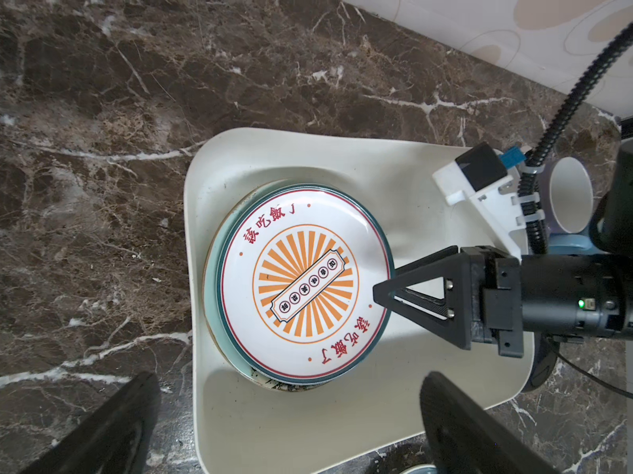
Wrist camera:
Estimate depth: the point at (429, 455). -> 0.363 m
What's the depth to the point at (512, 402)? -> 0.431 m
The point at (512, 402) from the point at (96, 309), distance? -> 0.556 m
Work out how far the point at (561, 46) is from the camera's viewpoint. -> 0.438 m
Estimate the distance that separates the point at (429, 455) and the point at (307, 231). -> 0.325 m
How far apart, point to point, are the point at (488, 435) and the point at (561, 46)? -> 0.579 m
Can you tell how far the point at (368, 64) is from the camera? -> 0.342 m
